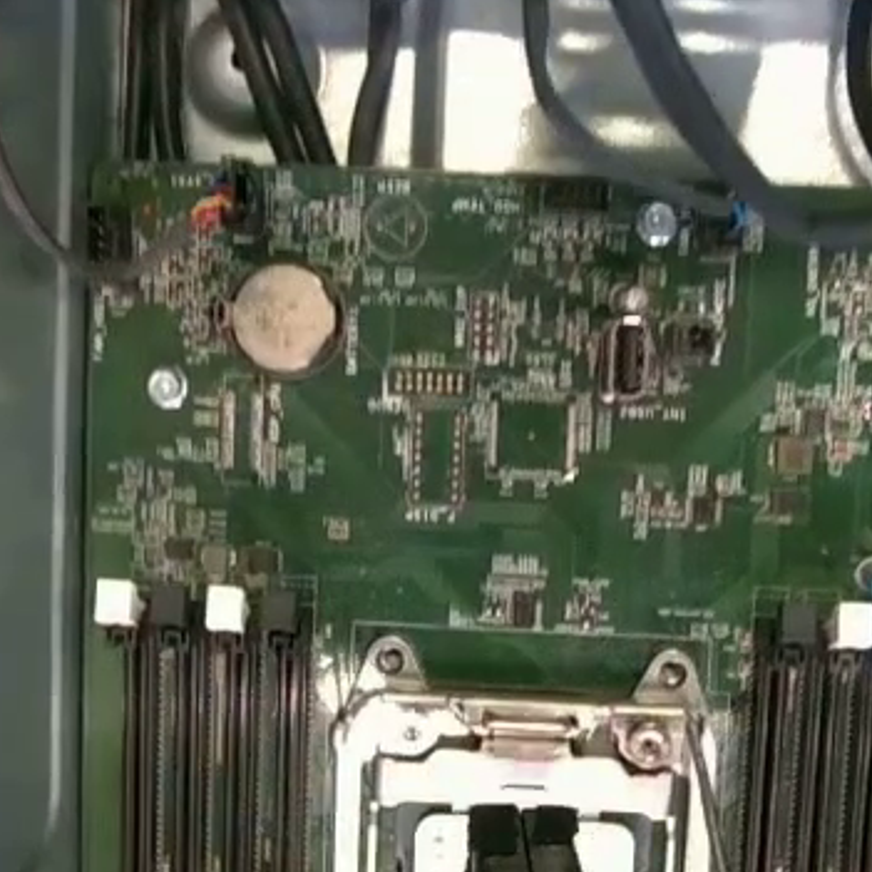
How wide does the coin cell battery measure? Report lengths in cm. Just the number.

2.0

Compute the depth of the green motherboard in camera coordinates. Report lengths in cm. Just the number.

19.4

